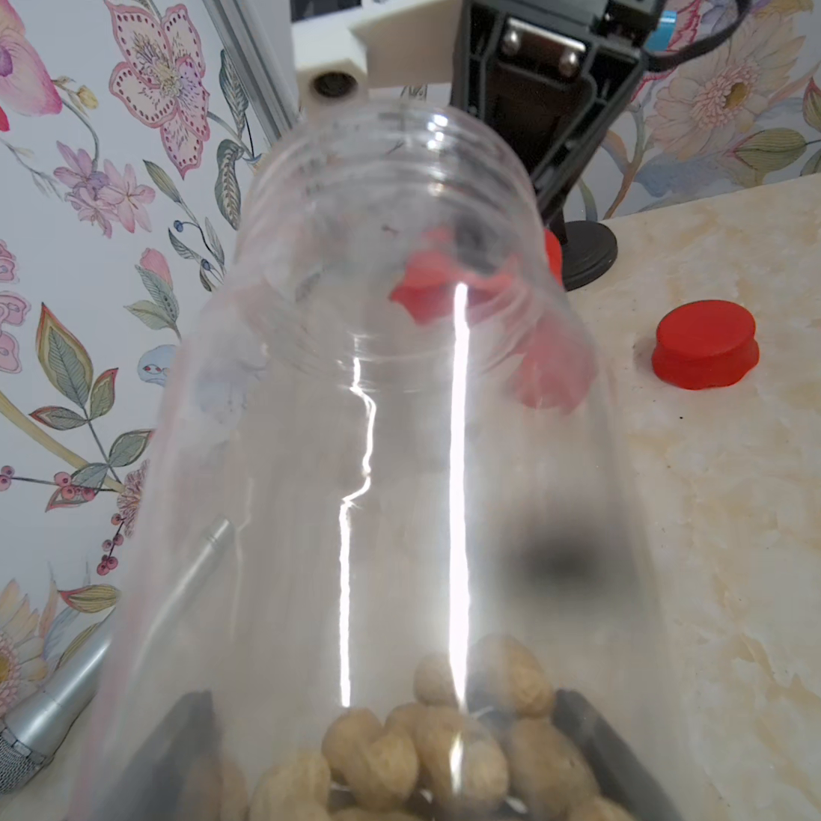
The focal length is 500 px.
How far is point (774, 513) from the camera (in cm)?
31.1
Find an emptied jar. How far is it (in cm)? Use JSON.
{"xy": [384, 711], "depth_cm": 4.8}
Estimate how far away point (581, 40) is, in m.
0.162
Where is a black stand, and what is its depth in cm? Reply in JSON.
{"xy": [588, 243], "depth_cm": 54.9}
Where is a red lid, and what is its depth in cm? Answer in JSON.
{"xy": [708, 352], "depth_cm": 37.5}
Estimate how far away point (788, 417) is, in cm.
34.9
